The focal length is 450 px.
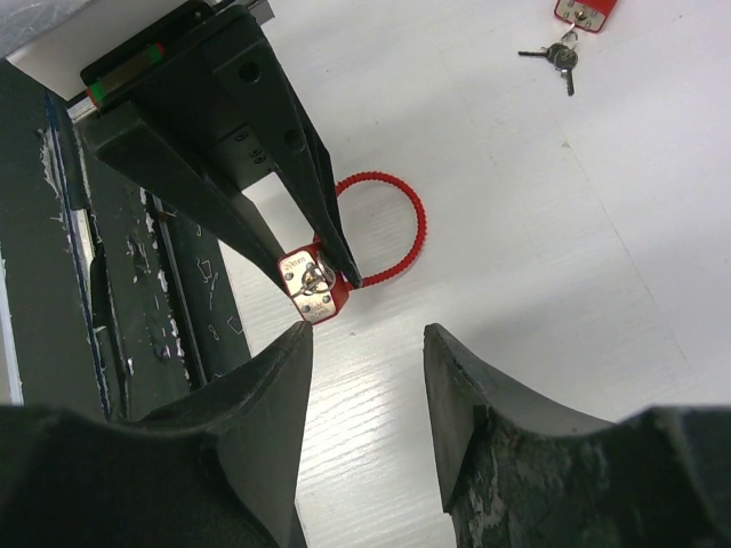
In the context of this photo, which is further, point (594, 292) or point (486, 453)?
point (594, 292)

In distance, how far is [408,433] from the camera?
10.25 inches

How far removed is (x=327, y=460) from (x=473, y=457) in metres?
0.207

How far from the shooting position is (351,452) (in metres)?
0.263

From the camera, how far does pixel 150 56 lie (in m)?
0.145

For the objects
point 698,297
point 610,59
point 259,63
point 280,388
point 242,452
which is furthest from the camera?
point 610,59

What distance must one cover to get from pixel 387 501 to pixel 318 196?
17.8cm

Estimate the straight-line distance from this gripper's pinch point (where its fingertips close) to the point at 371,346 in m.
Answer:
0.128

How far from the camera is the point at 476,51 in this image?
30.7 cm

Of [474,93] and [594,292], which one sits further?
[474,93]

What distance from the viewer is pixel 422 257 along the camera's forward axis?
28.2 centimetres

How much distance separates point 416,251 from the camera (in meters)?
0.279

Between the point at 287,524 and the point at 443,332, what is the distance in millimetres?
64

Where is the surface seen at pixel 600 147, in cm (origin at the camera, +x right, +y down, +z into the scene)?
(14.5, -8.3, 27.9)

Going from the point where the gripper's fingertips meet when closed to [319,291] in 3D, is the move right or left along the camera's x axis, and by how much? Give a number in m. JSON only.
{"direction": "left", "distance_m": 0.020}

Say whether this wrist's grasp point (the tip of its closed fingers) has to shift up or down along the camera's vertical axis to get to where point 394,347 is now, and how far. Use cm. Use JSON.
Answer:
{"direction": "down", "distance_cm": 2.3}

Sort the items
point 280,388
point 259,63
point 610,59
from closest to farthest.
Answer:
point 280,388
point 259,63
point 610,59

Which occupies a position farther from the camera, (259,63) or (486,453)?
(259,63)

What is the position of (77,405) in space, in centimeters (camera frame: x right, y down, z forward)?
(-19.4, 8.4, 29.4)

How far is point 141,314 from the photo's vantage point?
0.995ft

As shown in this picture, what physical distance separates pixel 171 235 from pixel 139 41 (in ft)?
0.678

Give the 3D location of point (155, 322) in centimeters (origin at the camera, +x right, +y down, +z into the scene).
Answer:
(-14.4, 2.9, 30.0)

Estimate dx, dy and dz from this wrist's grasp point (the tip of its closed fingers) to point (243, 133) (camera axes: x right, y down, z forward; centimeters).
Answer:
(-5.4, -8.2, 4.3)

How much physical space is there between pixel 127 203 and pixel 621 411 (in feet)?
1.149

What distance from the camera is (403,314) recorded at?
276 millimetres

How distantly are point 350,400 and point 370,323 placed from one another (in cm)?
4.8

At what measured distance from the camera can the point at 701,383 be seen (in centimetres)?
24.1
